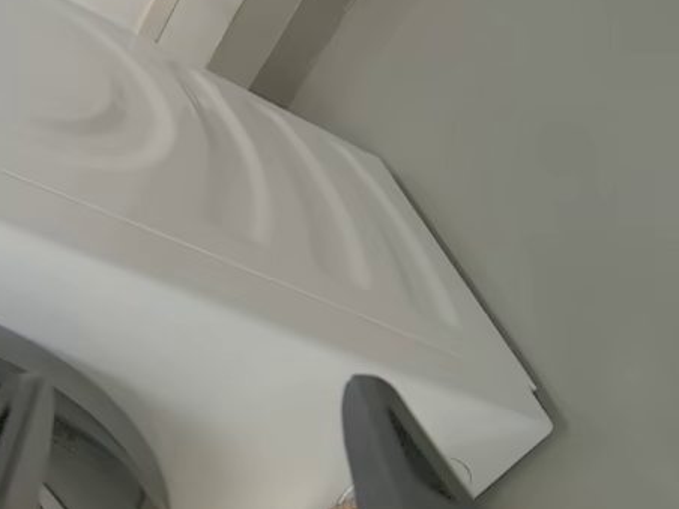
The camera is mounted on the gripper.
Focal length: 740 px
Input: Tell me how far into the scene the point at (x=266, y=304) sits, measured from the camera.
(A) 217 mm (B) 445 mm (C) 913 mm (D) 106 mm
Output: B
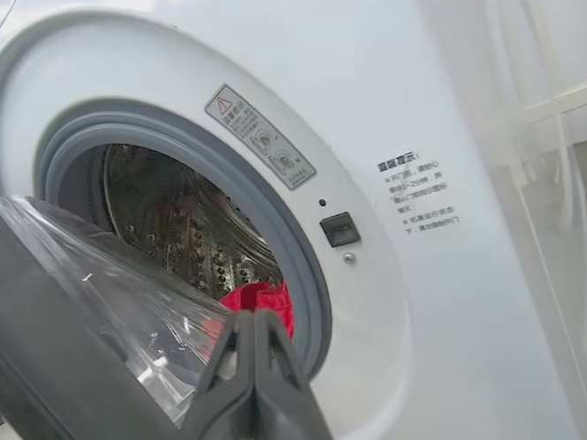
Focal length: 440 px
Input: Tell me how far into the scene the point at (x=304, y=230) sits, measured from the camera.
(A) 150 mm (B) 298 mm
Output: B
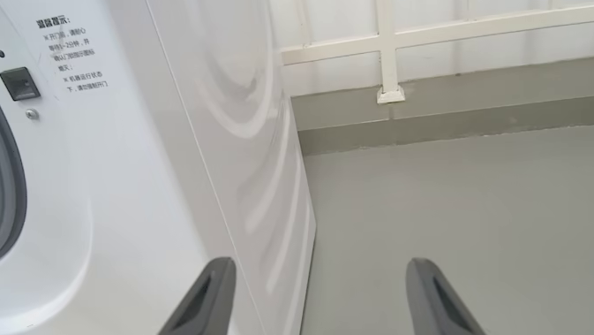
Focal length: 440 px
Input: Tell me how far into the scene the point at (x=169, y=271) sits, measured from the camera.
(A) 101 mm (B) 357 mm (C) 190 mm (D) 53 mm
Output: B
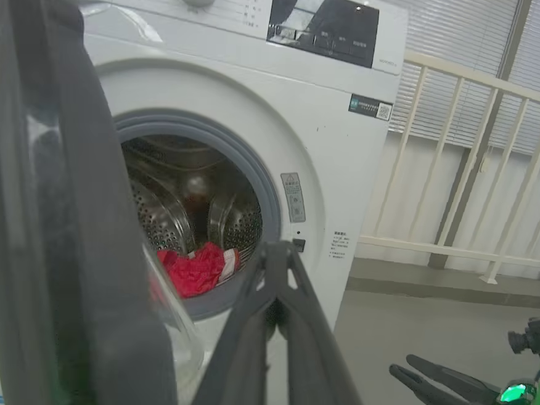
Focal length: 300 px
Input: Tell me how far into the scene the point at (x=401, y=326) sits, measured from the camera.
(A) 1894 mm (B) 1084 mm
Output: B
